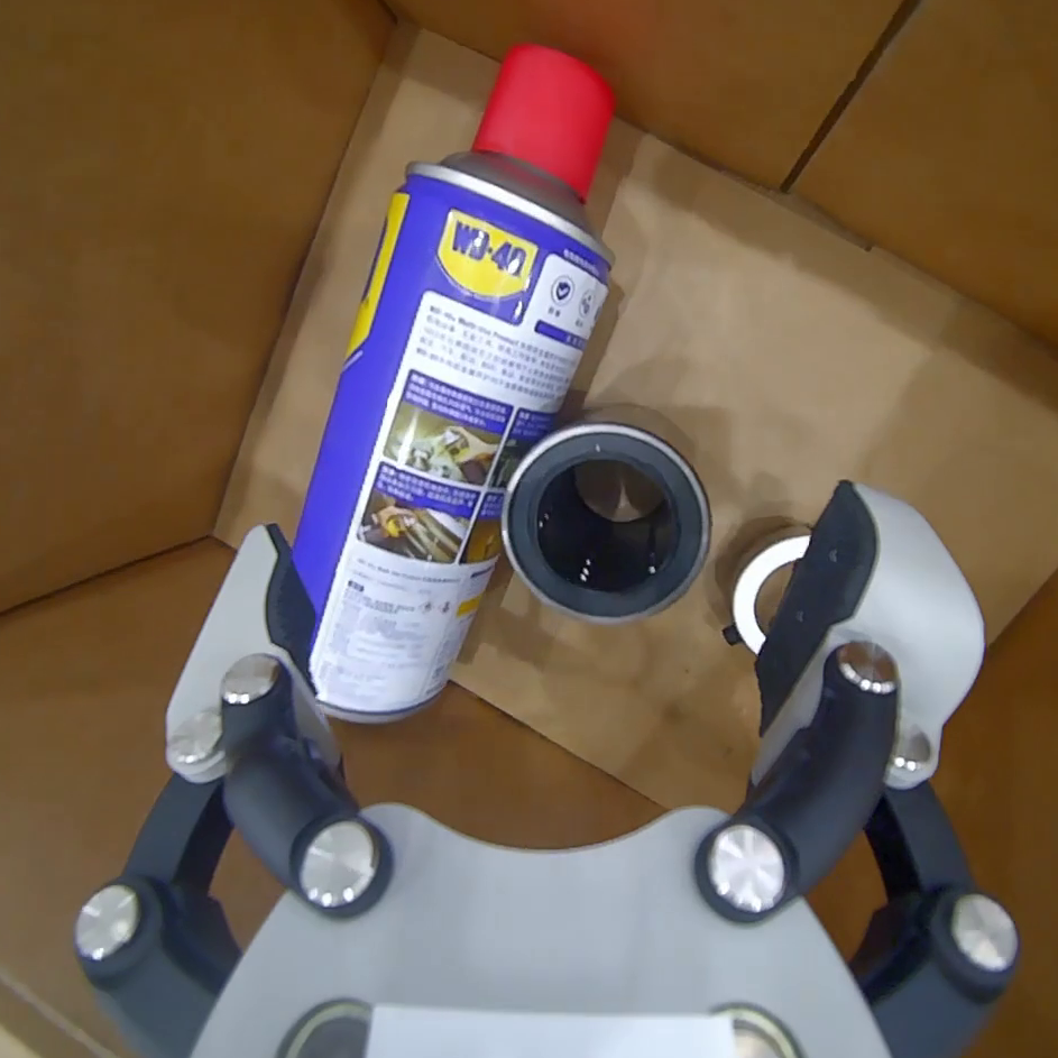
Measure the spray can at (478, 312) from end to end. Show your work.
Real span ≈ 19.3 cm
Edges: (358, 721), (556, 51)
Span in pixels = √((556 − 358)² + (721 − 51)²) = 699 px
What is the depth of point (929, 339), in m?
0.17
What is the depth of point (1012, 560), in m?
0.18
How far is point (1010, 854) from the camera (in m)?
0.14
